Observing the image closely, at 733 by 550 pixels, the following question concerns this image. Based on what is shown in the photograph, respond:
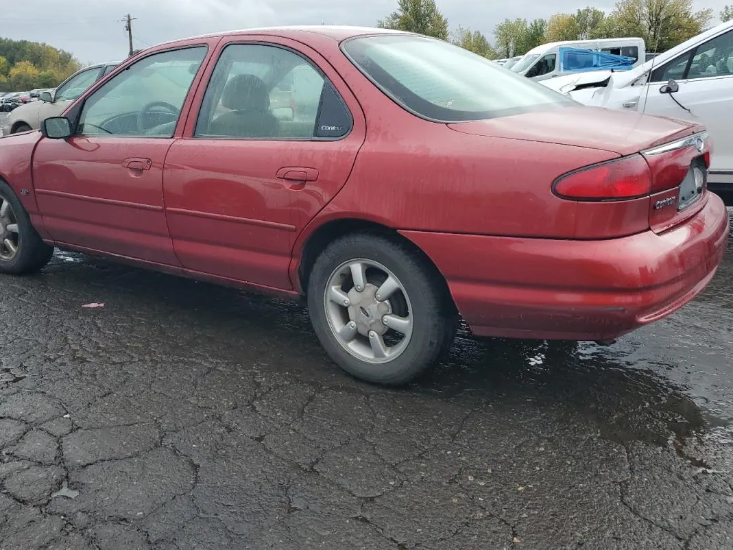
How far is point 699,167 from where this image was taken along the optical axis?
3228mm

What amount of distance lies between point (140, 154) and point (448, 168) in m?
1.86

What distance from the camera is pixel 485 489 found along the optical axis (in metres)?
2.47

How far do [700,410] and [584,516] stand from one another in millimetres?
988

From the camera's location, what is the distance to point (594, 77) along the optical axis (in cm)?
1019

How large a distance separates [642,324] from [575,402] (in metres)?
0.52

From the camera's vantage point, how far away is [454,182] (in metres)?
2.80

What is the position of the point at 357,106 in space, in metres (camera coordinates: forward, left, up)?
(3.12, 0.04, 0.73)

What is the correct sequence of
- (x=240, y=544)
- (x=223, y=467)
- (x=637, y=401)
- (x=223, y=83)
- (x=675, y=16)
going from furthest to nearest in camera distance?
(x=675, y=16) → (x=223, y=83) → (x=637, y=401) → (x=223, y=467) → (x=240, y=544)

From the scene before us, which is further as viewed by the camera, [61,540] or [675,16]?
[675,16]

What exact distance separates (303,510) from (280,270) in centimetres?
132

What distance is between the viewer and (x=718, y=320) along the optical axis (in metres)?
4.07

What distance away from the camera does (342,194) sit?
10.0 ft

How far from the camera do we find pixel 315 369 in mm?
3431

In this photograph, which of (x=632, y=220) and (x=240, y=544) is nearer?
(x=240, y=544)

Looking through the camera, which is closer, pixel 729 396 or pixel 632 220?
pixel 632 220

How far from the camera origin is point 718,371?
3407mm

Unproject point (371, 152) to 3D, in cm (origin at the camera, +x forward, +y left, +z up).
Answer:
(301, -2, 51)

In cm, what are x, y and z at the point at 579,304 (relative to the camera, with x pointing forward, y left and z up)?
(268, -78, -11)

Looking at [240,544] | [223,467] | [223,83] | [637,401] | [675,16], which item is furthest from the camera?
[675,16]

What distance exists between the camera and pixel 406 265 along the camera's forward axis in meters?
2.98

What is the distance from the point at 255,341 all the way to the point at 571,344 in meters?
1.63

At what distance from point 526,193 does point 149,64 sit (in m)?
2.52
